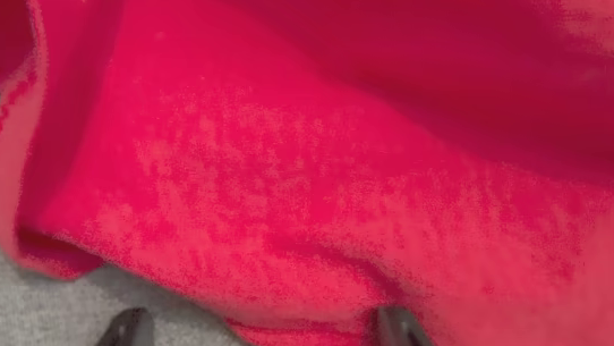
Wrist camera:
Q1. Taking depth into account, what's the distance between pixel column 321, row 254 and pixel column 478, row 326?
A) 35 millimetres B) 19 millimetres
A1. A) 35 millimetres

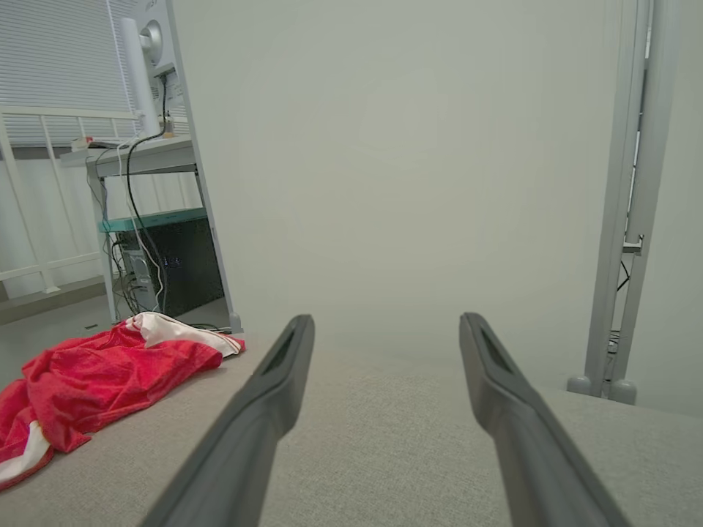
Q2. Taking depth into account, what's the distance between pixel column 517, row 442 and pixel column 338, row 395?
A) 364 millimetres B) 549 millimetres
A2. A) 364 millimetres

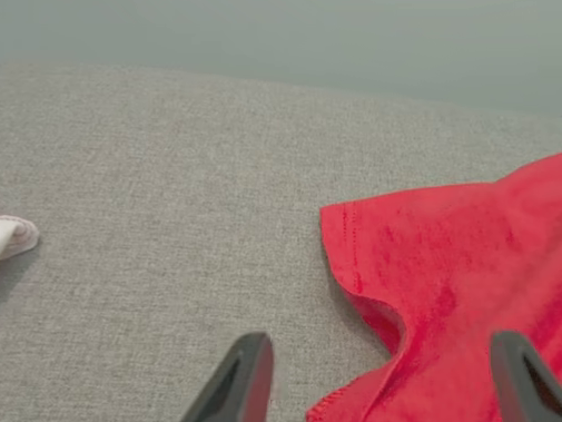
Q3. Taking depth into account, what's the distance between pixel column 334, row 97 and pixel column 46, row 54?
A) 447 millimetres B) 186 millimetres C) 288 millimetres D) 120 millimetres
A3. A) 447 millimetres

